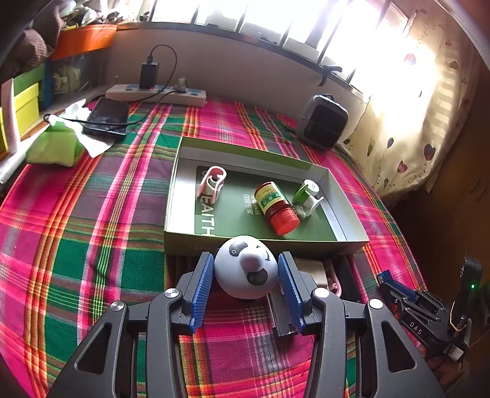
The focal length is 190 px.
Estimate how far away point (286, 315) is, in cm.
14.1
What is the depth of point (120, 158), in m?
0.21
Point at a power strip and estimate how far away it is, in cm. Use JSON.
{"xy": [159, 93], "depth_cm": 34.6}
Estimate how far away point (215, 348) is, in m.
0.11
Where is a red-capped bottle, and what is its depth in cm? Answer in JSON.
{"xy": [274, 205], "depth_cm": 19.7}
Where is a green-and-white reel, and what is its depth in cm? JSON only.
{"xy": [308, 194], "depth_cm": 23.8}
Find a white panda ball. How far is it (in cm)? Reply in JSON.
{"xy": [245, 271], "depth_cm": 10.6}
